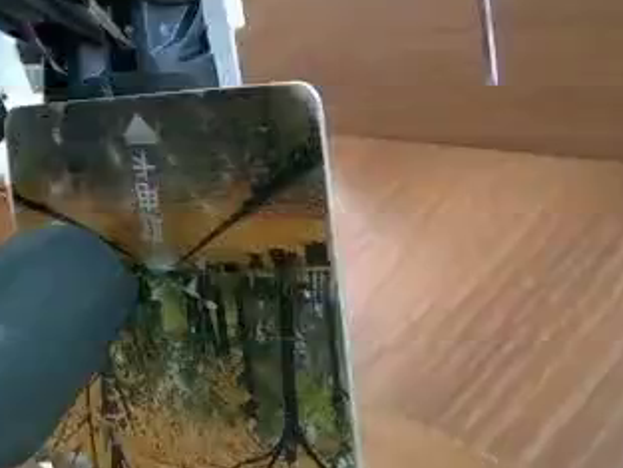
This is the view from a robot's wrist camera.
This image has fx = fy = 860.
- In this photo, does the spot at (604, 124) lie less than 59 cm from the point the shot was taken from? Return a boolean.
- True
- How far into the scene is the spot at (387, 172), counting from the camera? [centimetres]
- Approx. 28.1 cm
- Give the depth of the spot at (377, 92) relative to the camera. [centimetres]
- Approx. 28.7 cm
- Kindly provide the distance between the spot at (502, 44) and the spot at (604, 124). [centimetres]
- Approx. 3.4 cm
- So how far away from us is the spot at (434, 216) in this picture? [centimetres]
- Approx. 25.2 cm
